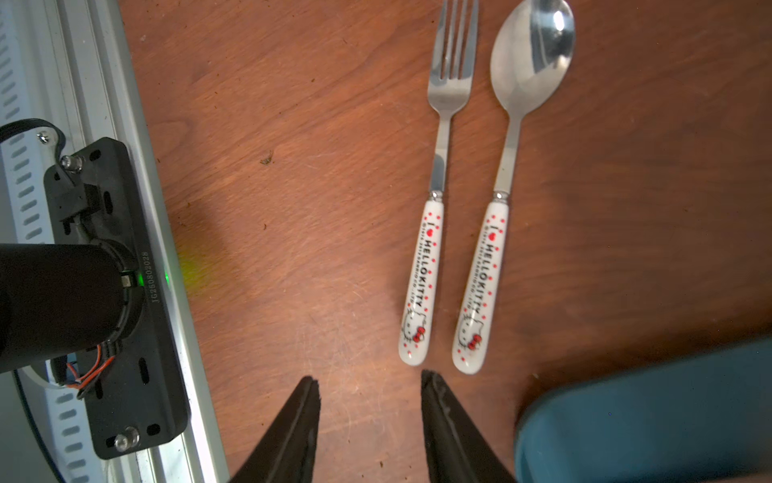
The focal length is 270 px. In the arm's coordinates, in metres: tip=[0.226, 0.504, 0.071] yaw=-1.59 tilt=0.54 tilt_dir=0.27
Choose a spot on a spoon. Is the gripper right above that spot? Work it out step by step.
Spoon: at (532, 54)
Where the gripper would land: (392, 340)
Gap right in the image ≈ 0.070 m
Gap up in the image ≈ 0.137 m
Image right, in the arm's axes = (cos(yaw), sin(yaw)) = (cos(-1.59), sin(-1.59)) = (-0.019, -1.000)
Image up, in the arm's axes = (-sin(yaw), cos(yaw)) = (1.000, -0.019)
Move = gap right × image right + gap up × image up = 0.070 × (-0.019, -1.000) + 0.137 × (1.000, -0.019) = (0.136, -0.073) m
Target = tip + move = (0.226, 0.504) + (0.136, -0.073) = (0.362, 0.431) m
Length of the move = √(0.136² + (-0.073)²) = 0.154 m
Lined up (within 0.02 m)? 0.154 ≥ 0.02, so no
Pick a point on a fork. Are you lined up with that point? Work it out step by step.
Fork: at (451, 69)
Where the gripper would land: (392, 340)
Gap right in the image ≈ 0.032 m
Gap up in the image ≈ 0.141 m
Image right, in the arm's axes = (cos(yaw), sin(yaw)) = (cos(-1.59), sin(-1.59)) = (-0.019, -1.000)
Image up, in the arm's axes = (-sin(yaw), cos(yaw)) = (1.000, -0.019)
Move = gap right × image right + gap up × image up = 0.032 × (-0.019, -1.000) + 0.141 × (1.000, -0.019) = (0.140, -0.035) m
Target = tip + move = (0.226, 0.504) + (0.140, -0.035) = (0.366, 0.469) m
Length of the move = √(0.140² + (-0.035)²) = 0.144 m
Lined up (within 0.02 m)? 0.144 ≥ 0.02, so no
